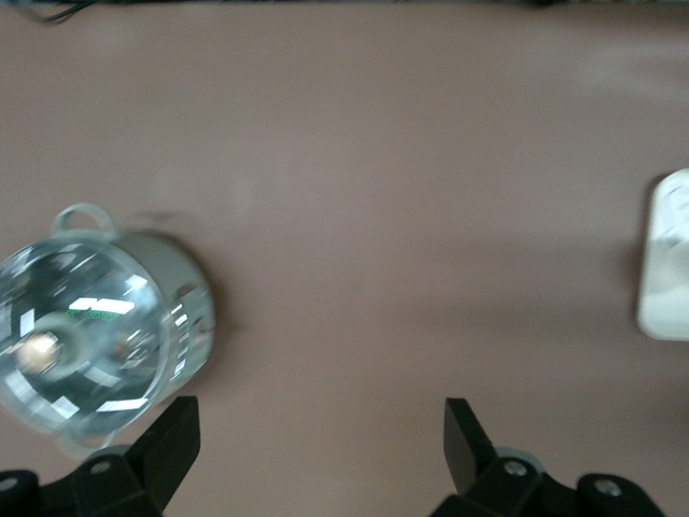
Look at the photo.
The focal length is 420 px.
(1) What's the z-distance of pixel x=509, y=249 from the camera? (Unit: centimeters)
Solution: It's about 57.1cm away.
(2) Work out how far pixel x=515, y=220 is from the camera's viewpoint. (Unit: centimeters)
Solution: I'd say 56.7cm.
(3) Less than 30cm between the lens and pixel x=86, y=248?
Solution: No
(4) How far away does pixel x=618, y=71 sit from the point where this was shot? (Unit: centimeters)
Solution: Pixel x=618, y=71 sits about 54.0cm away.
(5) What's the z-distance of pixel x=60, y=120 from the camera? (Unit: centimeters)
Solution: I'd say 60.1cm.
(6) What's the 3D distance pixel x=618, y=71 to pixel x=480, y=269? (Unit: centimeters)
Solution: I get 31.2cm.
